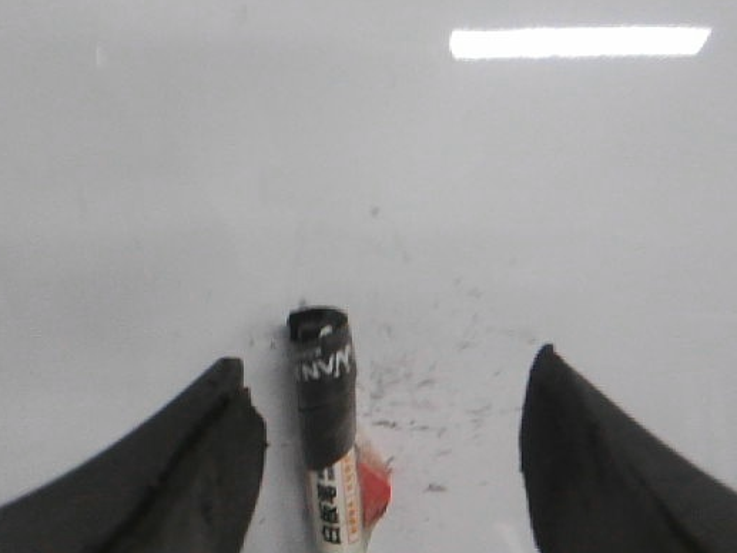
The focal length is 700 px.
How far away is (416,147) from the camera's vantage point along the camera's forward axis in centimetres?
21.9

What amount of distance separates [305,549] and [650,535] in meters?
0.214

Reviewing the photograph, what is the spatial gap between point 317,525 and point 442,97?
14.5 cm

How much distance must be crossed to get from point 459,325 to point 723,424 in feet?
0.333

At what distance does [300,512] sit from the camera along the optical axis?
262 millimetres

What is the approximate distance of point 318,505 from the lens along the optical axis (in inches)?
9.19

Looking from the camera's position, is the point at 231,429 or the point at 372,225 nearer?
the point at 231,429

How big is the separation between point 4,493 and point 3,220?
10.1 cm

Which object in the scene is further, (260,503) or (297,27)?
(260,503)

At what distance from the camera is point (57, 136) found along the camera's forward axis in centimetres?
22.1

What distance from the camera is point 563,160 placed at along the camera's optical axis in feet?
0.720

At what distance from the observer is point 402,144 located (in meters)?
0.219

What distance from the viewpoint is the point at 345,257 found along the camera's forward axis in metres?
0.232

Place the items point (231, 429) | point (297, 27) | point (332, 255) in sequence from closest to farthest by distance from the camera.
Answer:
point (231, 429) → point (297, 27) → point (332, 255)

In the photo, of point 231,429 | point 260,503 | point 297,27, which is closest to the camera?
point 231,429

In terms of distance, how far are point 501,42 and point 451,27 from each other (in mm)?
16

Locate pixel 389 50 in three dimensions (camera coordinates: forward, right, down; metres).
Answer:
(0.210, 0.006, -0.069)

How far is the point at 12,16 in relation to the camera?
20.9 cm

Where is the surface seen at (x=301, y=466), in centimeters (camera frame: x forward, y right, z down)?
(25.7, -2.4, 6.9)

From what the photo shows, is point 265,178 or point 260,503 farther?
point 260,503

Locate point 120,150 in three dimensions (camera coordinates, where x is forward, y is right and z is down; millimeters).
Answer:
(222, -77, -40)

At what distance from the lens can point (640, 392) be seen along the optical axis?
244 millimetres

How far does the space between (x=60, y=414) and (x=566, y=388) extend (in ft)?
0.667
